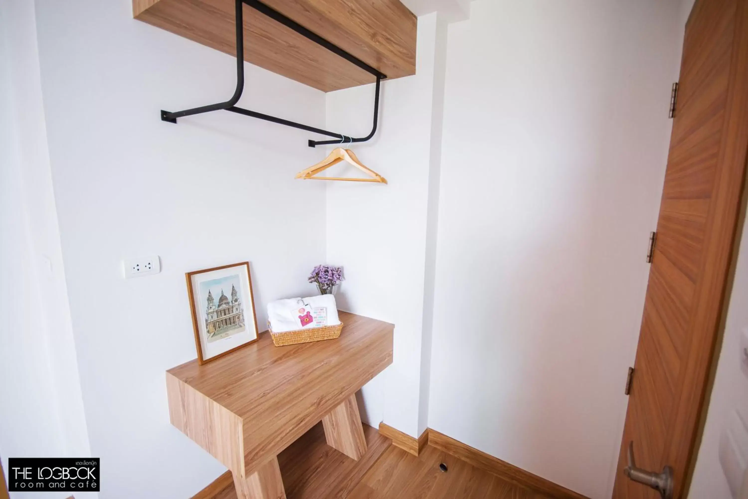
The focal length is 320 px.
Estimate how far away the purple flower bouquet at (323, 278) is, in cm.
195.9
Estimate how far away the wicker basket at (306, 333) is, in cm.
167.8
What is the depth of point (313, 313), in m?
1.71
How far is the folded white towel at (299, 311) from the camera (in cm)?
170.8
